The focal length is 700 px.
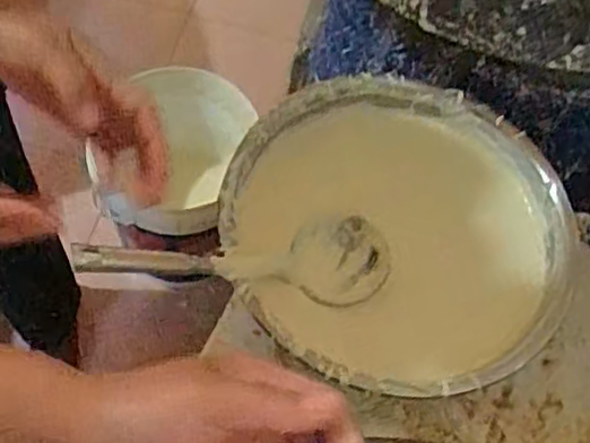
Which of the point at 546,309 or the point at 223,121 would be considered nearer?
the point at 546,309

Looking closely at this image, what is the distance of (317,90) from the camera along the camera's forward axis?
2.802ft

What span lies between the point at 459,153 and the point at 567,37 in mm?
167

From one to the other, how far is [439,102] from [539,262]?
0.229 meters

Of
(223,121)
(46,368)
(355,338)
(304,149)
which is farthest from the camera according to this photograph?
(223,121)

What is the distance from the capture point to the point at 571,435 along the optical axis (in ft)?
2.699

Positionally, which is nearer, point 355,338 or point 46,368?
point 46,368

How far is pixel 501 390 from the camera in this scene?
81.9cm

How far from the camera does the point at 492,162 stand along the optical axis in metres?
0.856

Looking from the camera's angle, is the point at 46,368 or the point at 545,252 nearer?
the point at 46,368

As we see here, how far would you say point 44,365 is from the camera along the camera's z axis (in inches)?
13.01

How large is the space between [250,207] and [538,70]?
37.4 cm

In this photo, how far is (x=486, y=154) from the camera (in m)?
0.861

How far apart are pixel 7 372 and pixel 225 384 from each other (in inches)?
4.16

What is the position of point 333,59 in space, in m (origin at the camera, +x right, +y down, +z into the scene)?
(0.058, -0.253, 1.130)

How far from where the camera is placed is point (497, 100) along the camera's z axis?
90.3cm

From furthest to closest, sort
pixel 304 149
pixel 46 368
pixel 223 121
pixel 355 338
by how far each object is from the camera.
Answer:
pixel 223 121
pixel 304 149
pixel 355 338
pixel 46 368

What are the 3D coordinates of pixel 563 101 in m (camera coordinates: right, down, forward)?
(0.324, -0.144, 0.894)

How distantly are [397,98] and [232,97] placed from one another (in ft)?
1.691

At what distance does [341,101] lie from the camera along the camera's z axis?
2.837ft

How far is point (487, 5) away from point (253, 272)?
393mm

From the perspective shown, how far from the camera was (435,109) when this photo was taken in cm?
88.3

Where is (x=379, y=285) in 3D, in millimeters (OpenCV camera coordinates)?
(92, 72, 791)
